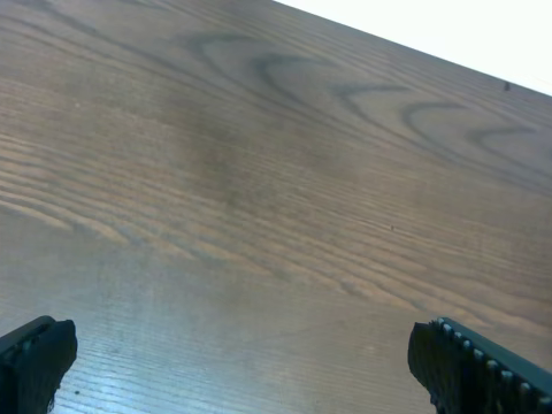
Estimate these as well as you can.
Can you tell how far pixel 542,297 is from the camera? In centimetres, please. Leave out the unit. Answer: 51
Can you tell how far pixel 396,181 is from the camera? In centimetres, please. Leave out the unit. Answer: 49
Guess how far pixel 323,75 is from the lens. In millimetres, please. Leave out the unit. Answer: 493
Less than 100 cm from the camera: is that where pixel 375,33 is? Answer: yes
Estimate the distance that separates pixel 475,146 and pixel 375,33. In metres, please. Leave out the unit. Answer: 0.21
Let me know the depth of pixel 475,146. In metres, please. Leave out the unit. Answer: 0.53
